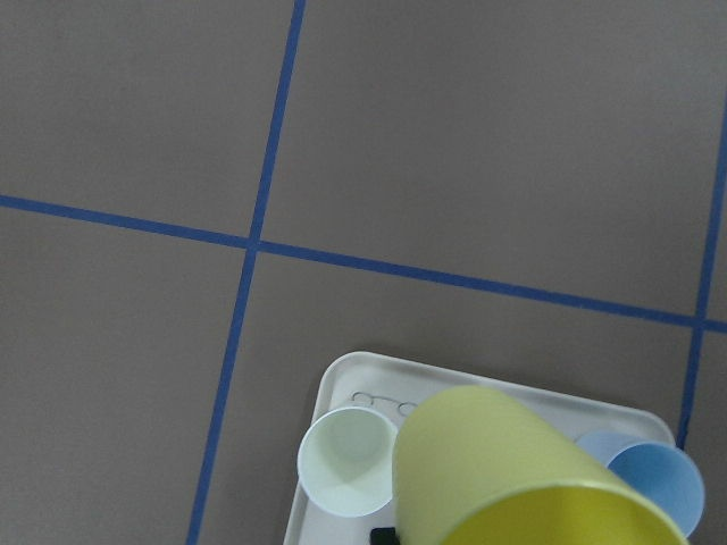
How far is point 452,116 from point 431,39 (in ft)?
0.245

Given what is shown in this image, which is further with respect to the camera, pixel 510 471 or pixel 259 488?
pixel 259 488

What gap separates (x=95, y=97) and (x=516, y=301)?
0.422 m

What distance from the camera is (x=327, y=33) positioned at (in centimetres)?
48.3

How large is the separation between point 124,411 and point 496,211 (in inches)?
14.69

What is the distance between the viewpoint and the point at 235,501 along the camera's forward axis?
1.498 feet

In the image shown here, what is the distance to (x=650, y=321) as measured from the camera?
0.464 metres

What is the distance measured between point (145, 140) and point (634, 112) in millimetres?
442

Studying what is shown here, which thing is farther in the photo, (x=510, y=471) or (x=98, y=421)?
(x=98, y=421)

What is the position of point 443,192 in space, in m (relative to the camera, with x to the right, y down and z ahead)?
(0.071, -0.075, 0.473)

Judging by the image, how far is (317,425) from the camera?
15.22 inches

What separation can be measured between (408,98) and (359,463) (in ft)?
1.074

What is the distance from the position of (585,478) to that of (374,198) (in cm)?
35.8

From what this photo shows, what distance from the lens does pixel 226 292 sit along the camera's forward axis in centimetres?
46.9

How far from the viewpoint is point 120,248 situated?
0.472 m

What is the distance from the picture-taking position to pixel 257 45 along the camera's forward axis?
1.585 feet

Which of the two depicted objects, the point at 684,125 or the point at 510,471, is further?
the point at 684,125

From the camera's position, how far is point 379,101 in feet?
1.572

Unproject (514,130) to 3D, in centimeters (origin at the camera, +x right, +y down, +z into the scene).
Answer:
(13.5, -13.1, 47.6)

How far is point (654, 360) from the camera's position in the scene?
46.2 centimetres

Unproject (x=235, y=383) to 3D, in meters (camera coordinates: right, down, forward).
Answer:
(-0.113, 0.094, 0.463)
